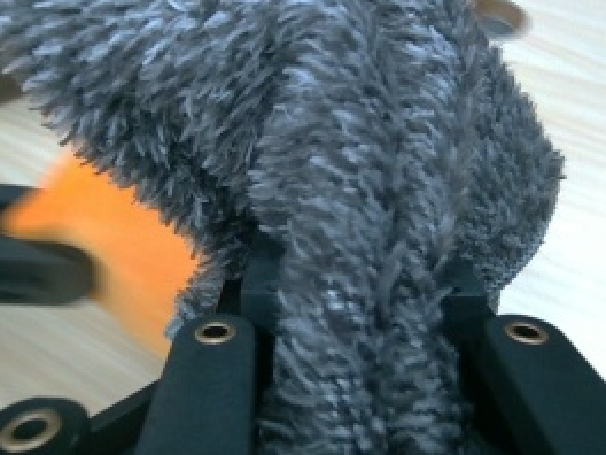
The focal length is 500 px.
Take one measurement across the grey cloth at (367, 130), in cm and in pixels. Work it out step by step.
True size ≈ 6.4 cm
Edges: (190, 238), (498, 51)
Apparent size = √((498 − 190)² + (238 − 51)²) = 360 px
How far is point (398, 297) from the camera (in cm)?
7.7
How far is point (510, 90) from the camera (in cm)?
9.2
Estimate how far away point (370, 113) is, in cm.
7.7
